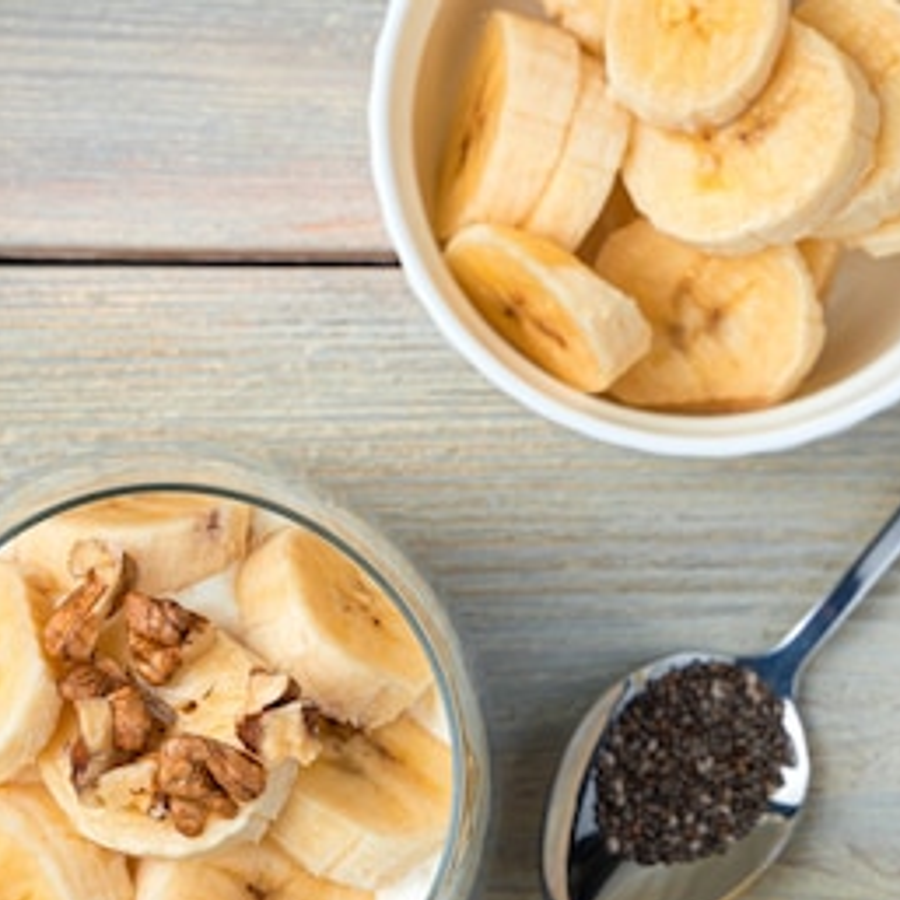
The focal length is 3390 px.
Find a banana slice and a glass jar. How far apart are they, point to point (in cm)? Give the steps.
Banana slice: pixel (152, 789), depth ≈ 44.0 cm
Glass jar: pixel (134, 845), depth ≈ 44.4 cm
Offset in the image plane ≈ 0.8 cm
Depth offset = 44.4 - 44.0 = 0.4 cm
Total distance = √(offset in the image plane² + depth offset²) = √(0.8² + 0.4²) = 0.9 cm
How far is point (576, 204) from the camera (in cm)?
46.7
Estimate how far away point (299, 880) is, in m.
0.458
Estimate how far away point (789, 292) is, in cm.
46.7
